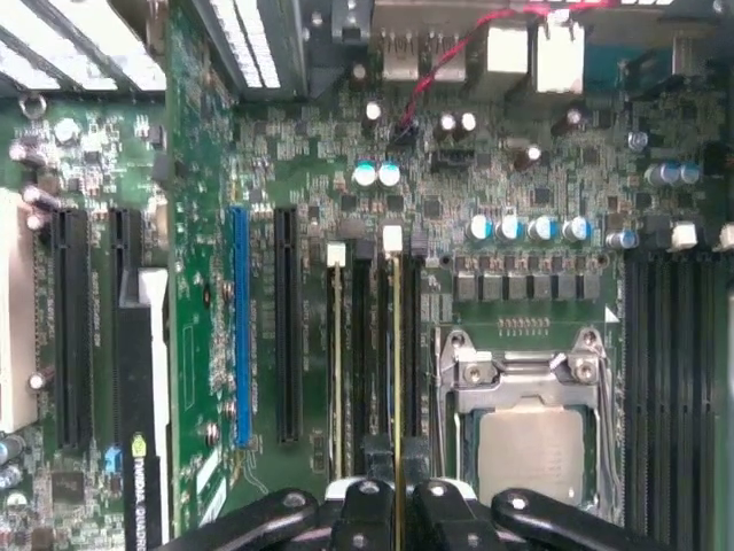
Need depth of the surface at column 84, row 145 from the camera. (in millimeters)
approximately 174 mm

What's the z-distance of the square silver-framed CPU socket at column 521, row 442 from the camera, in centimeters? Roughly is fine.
approximately 18 cm

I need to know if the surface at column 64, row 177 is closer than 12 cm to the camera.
no

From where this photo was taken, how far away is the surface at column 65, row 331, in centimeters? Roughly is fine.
approximately 17 cm

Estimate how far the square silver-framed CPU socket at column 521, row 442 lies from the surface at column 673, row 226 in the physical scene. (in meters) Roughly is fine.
approximately 0.10 m

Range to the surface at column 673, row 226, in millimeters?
approximately 178 mm

